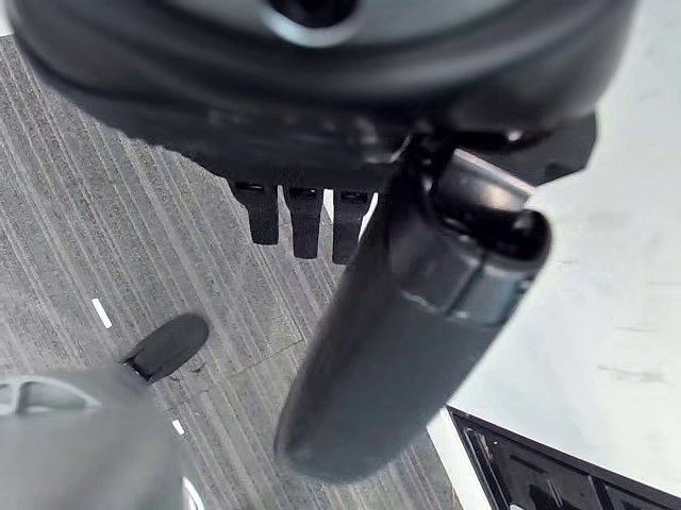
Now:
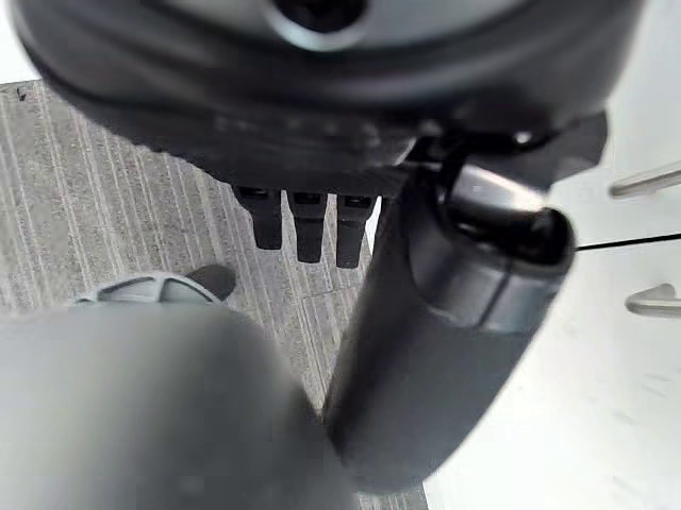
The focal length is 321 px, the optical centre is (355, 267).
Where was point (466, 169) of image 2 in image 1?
moved
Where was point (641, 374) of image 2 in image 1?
hidden
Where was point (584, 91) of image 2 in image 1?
on the gripper
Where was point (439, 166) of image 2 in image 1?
on the gripper
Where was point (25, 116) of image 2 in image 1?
out of view
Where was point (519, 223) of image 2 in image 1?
on the gripper
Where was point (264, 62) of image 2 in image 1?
on the gripper
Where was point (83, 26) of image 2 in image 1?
on the gripper
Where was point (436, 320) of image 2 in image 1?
on the gripper
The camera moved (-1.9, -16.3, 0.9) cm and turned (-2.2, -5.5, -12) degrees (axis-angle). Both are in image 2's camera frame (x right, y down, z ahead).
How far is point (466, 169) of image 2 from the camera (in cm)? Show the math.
Match in image 1: it moved, so can't triangulate
Depth ≈ 5.2 cm
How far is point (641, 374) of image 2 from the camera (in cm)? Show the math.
Match in image 1: hidden, so can't triangulate
Depth ≈ 21.5 cm
